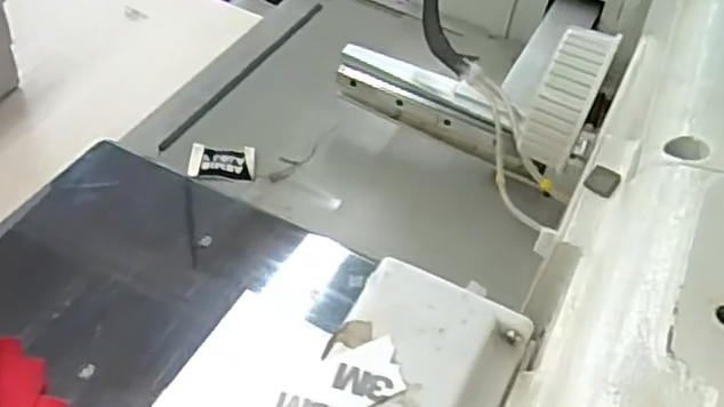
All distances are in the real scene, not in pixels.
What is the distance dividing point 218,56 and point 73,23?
0.444ft

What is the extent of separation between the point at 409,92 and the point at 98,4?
1.094ft

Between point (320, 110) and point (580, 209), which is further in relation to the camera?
point (320, 110)

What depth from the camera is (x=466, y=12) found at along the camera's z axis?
0.76 m

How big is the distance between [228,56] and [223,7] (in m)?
0.08

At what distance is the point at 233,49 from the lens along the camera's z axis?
0.71m

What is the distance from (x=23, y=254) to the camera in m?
0.50

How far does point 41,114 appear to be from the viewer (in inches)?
25.27

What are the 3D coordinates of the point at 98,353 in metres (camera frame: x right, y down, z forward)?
(-0.158, 0.090, 0.459)

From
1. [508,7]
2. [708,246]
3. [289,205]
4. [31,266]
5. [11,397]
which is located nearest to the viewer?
[708,246]

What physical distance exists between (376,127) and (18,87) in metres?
0.30

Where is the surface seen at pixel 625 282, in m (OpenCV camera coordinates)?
(0.074, 0.022, 0.215)

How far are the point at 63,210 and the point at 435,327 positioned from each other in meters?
0.41

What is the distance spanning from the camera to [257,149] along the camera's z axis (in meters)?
0.61

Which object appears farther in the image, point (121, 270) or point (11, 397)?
point (121, 270)

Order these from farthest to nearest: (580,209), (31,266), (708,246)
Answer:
(31,266) → (580,209) → (708,246)

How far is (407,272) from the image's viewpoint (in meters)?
0.21

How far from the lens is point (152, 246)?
20.79 inches

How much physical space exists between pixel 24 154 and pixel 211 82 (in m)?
0.17

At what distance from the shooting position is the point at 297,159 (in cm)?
60.1

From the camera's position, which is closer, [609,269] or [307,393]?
[307,393]

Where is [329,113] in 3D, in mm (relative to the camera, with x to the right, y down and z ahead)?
(-27, -75, 639)

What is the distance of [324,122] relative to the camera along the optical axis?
631 mm
